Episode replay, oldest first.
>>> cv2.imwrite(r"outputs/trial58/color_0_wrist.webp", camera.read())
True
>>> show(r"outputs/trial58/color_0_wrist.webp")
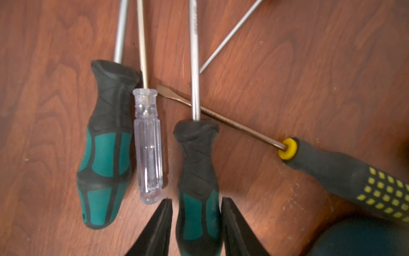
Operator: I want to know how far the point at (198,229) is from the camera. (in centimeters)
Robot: about 8.2 centimetres
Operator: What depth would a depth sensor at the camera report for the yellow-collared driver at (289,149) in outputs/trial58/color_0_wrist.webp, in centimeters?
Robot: about 9.6 centimetres
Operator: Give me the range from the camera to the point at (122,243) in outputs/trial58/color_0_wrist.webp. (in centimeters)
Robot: about 12.1 centimetres
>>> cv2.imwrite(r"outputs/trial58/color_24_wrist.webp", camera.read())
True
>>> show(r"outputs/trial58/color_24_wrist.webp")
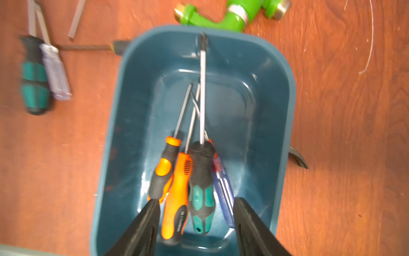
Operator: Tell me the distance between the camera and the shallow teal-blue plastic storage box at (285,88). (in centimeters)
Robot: about 13.0 centimetres
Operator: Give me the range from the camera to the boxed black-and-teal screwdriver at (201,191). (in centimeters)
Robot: about 15.9 centimetres
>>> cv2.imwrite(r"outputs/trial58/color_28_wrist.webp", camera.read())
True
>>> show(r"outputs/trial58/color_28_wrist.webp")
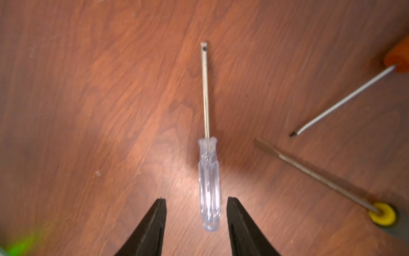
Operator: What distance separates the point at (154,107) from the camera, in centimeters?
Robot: about 13.0 centimetres
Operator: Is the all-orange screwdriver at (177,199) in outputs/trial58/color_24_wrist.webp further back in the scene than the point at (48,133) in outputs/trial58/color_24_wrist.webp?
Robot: no
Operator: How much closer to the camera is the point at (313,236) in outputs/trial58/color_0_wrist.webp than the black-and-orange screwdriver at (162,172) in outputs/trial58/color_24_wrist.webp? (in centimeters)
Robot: 5.3 centimetres
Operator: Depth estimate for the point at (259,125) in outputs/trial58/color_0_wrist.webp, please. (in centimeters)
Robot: about 10.7 centimetres
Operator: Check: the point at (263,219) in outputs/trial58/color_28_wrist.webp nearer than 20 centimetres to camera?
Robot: yes
